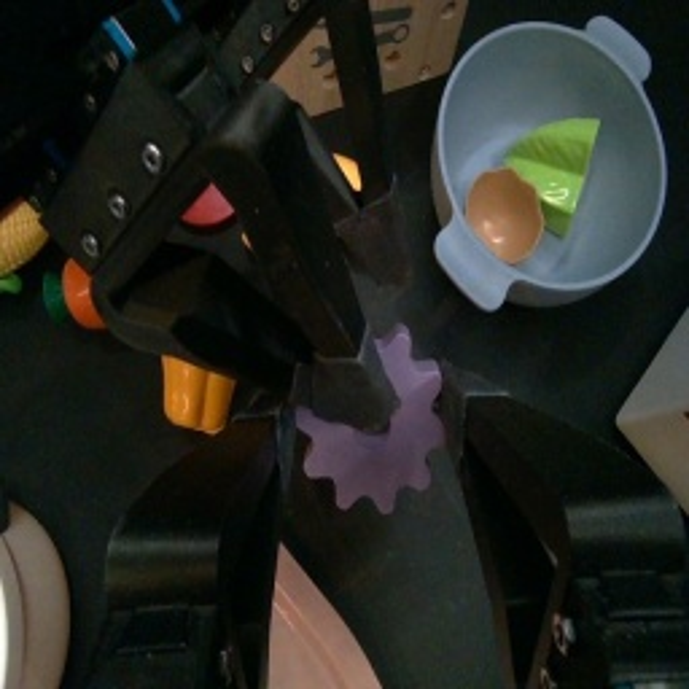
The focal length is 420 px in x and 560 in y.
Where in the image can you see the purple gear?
[375, 466]

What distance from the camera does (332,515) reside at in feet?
0.76
